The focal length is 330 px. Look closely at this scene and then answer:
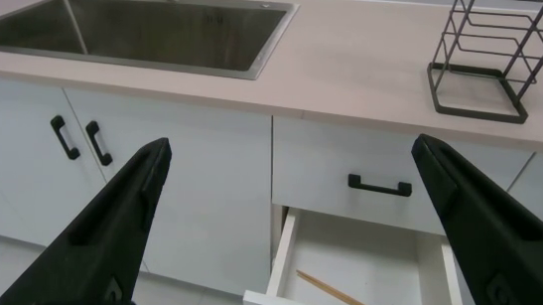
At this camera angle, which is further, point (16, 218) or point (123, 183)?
point (16, 218)

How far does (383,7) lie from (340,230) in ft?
1.964

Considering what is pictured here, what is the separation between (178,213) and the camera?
0.727 m

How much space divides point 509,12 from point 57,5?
1228 millimetres

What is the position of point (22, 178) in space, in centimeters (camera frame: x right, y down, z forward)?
(-61.5, 6.4, 79.4)

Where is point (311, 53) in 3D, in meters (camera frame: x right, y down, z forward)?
(0.076, -0.190, 0.634)

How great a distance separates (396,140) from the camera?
1.610 ft

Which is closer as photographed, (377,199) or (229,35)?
(377,199)

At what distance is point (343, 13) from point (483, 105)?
18.34 inches

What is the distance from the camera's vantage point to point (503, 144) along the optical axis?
44.0cm

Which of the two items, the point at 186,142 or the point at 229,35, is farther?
the point at 229,35

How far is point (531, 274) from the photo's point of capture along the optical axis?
7.0cm

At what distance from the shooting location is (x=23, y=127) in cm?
67.2

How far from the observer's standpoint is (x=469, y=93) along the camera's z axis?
51.1 centimetres

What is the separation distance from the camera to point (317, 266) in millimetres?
721

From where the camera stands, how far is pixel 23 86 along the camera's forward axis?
602 mm

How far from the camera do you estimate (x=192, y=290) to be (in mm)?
1004

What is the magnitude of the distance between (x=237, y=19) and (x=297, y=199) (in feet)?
1.694

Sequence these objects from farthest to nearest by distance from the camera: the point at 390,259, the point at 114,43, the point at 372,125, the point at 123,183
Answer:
1. the point at 114,43
2. the point at 390,259
3. the point at 372,125
4. the point at 123,183

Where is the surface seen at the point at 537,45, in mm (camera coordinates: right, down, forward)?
(566, -228, 701)

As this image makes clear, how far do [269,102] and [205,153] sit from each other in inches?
6.89

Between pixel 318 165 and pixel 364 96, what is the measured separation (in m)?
0.135

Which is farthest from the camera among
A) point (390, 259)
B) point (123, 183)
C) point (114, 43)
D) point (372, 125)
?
point (114, 43)
